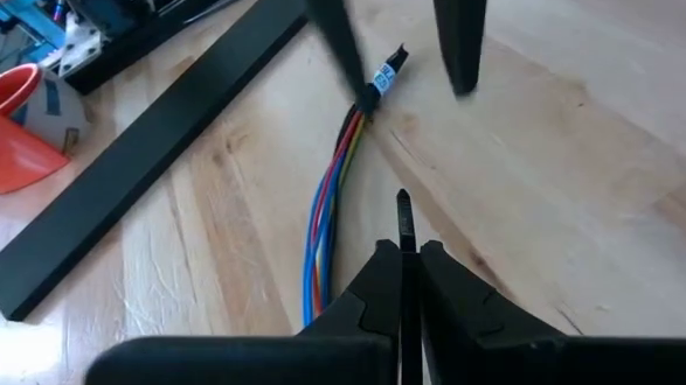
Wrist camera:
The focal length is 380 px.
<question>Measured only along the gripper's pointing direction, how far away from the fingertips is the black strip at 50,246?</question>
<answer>Around 0.122 metres.</answer>
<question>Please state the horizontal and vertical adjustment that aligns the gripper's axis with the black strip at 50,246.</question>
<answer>Left 0.225 metres / down 0.062 metres.</answer>
